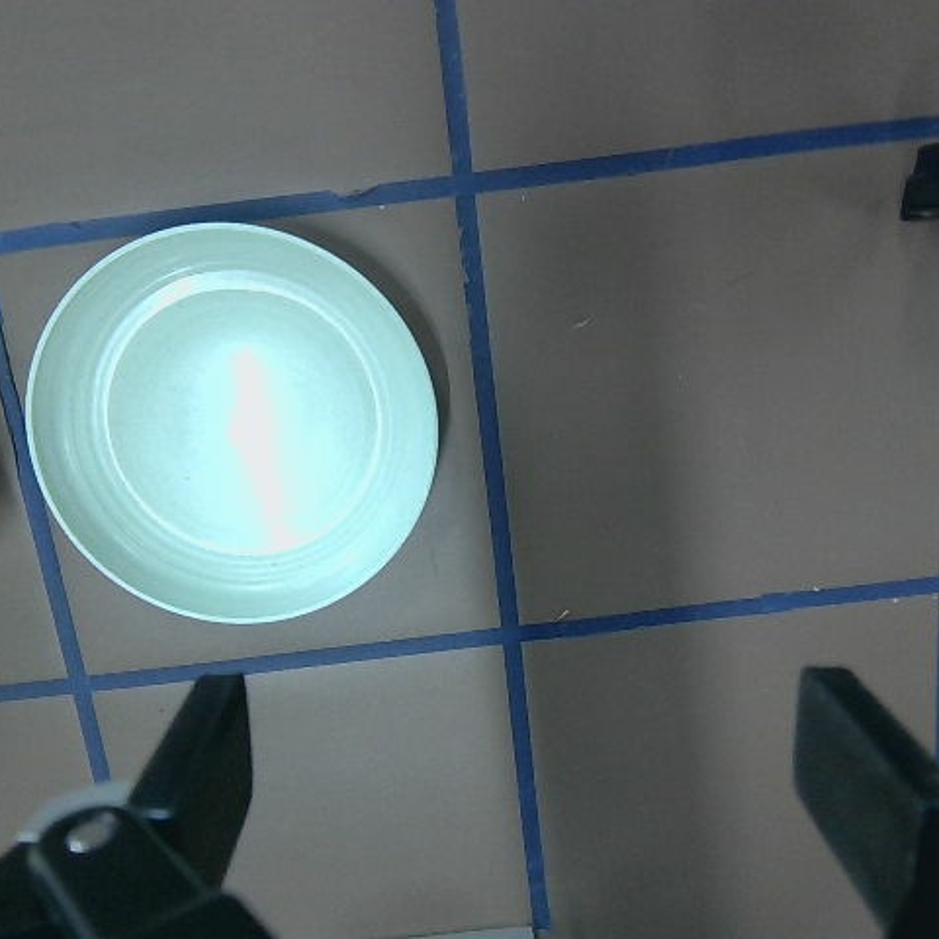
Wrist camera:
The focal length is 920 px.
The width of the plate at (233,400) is twenty centimetres.
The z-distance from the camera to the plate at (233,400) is forty-six centimetres.
